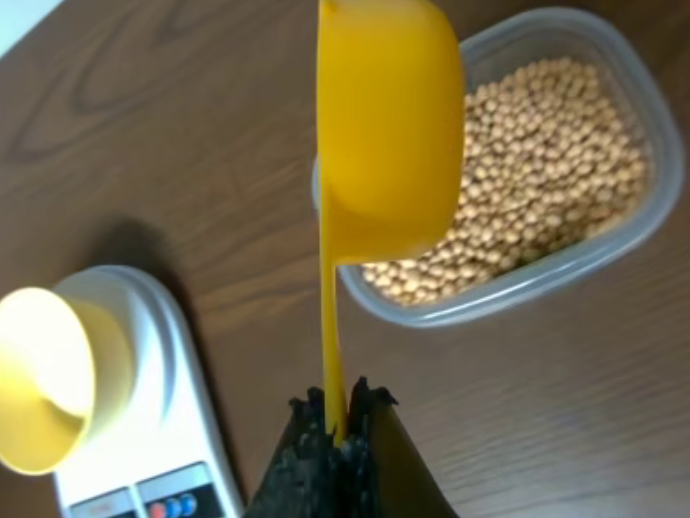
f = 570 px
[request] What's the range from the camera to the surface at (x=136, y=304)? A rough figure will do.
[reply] I'd say 39 cm.
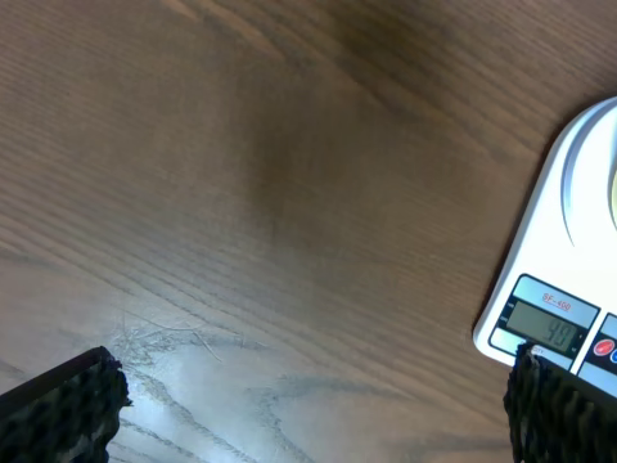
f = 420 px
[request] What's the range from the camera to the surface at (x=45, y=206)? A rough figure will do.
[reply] I'd say 26 cm.
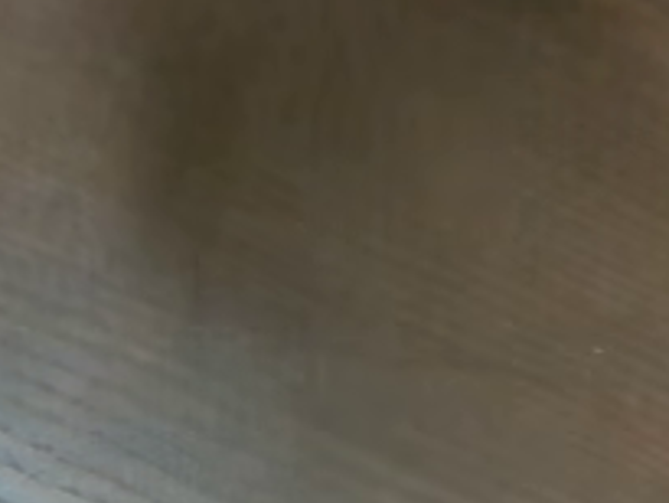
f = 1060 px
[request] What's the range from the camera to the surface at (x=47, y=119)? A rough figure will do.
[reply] I'd say 27 cm.
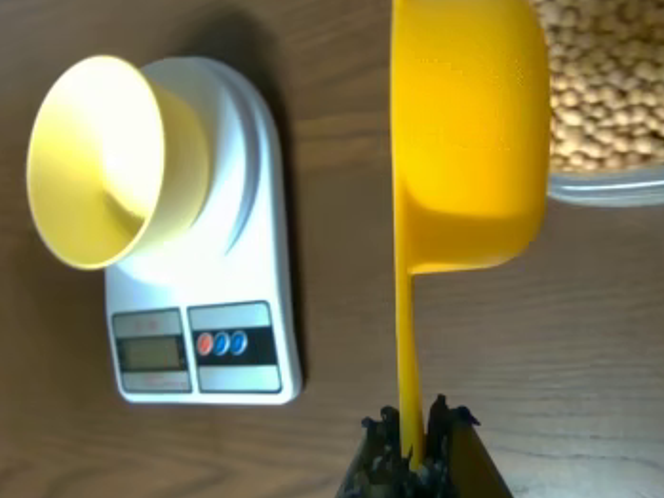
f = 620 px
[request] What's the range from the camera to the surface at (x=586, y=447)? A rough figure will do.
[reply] I'd say 28 cm.
